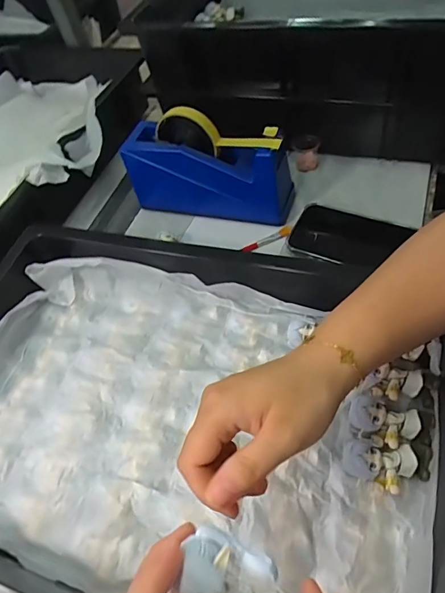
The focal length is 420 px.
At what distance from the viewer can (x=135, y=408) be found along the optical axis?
0.382m

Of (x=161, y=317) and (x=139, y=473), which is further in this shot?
(x=161, y=317)

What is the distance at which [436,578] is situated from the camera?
27.4cm

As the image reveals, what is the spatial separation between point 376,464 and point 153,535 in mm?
174

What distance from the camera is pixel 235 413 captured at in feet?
0.738

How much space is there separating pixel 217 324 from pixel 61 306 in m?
0.177

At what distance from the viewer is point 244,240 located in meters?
0.543

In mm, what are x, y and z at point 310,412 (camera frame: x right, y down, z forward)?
(47, 62, 223)

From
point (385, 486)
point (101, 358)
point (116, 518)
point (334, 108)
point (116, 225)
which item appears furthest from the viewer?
point (116, 225)

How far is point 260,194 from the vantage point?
0.489m

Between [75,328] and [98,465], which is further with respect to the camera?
[75,328]

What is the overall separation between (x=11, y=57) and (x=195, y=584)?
840mm

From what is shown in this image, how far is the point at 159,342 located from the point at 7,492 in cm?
17.8

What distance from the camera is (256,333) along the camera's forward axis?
410 millimetres

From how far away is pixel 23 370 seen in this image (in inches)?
16.80

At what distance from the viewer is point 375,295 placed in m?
0.276

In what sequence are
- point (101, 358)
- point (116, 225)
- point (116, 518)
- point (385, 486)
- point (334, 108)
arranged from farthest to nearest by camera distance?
1. point (116, 225)
2. point (334, 108)
3. point (101, 358)
4. point (116, 518)
5. point (385, 486)

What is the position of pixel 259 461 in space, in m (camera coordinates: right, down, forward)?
(0.019, 0.083, 0.211)

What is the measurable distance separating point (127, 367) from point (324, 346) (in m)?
0.218

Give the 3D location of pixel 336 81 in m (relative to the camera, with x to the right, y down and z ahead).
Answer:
(0.140, -0.265, 0.519)

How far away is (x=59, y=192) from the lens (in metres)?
0.526

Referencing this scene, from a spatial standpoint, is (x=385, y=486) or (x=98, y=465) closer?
(x=385, y=486)

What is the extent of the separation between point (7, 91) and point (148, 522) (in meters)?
0.742
